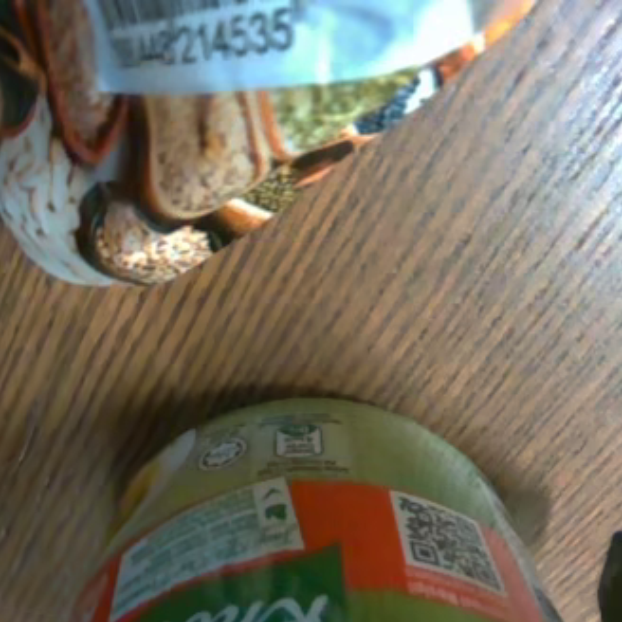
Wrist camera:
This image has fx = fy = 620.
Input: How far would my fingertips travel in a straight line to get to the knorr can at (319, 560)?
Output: I'd put it at 3.9 centimetres.
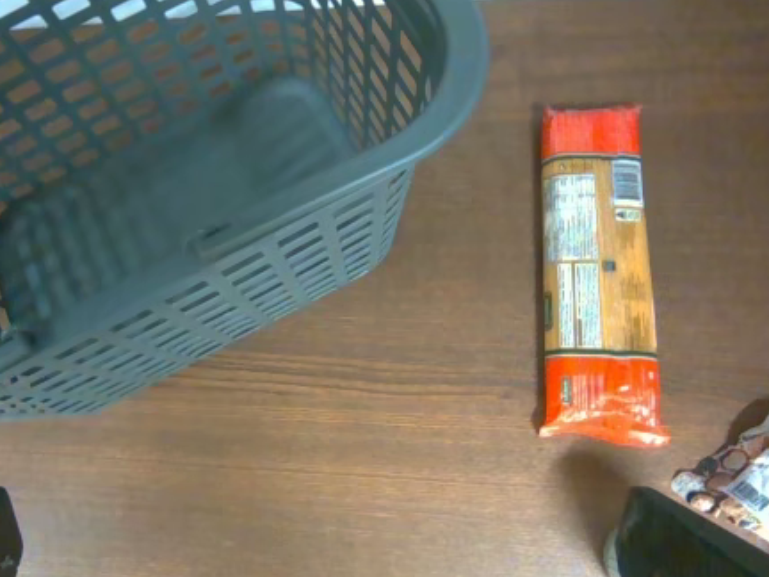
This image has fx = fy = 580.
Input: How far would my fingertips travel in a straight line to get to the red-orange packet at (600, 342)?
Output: I'd put it at 44.5 centimetres.
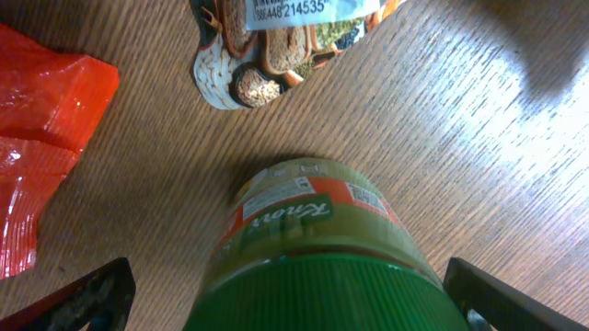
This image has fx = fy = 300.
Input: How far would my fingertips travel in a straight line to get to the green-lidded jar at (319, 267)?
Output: I'd put it at 4.4 centimetres.
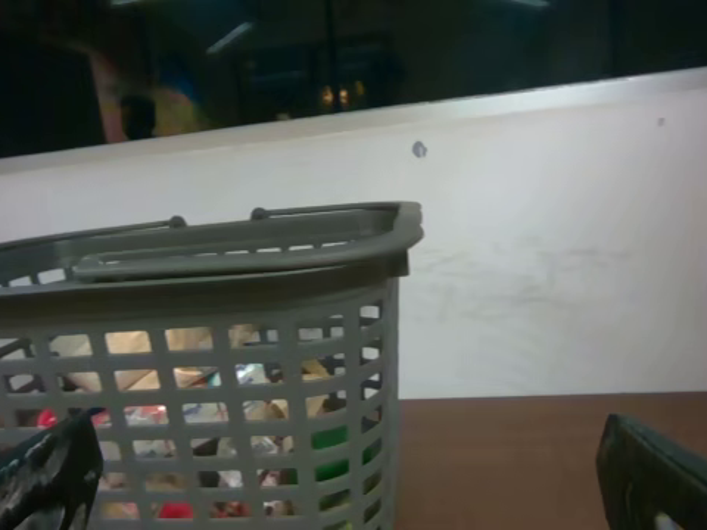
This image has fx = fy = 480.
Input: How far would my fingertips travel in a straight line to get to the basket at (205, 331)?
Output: I'd put it at 18.8 centimetres.
